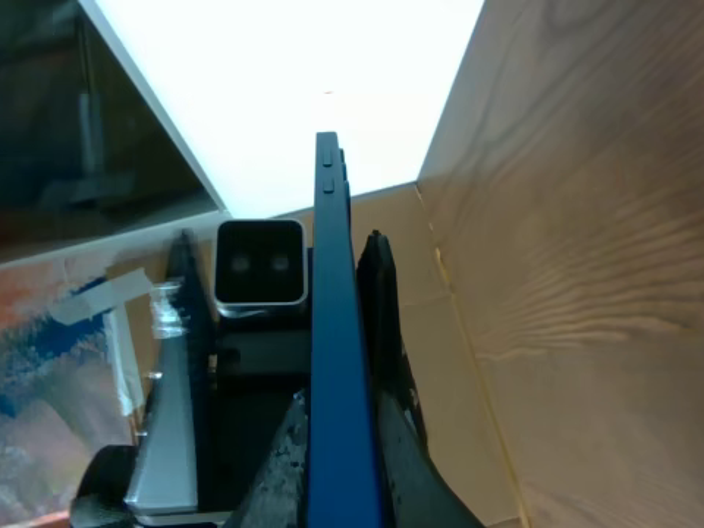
1. Please estimate how far the spot at (238,162) lies from the spot at (3,431).
(A) 17 inches
(B) 24 inches
(B)
2. Please estimate how far the spot at (358,121) lies from the phone at (332,295).
(A) 39 inches
(B) 24 inches
(B)
3. Please estimate how far the spot at (502,462) lies from the spot at (528,346).
(A) 12 inches
(B) 7 inches
(A)
4. Please estimate how far the spot at (414,473) lies from the spot at (665,71).
(A) 13 inches
(B) 6 inches
(C) 3 inches
(D) 27 inches
(A)
5. So how far away from us is the spot at (665,71) in this picture?
(A) 12 inches
(B) 8 inches
(C) 18 inches
(A)
6. Find the depth of the phone at (332,295).
(A) 4 inches
(B) 2 inches
(C) 3 inches
(D) 1 inch
(A)
7. How far is the spot at (502,462) from me, looking through this camera?
(A) 31 inches
(B) 46 inches
(A)
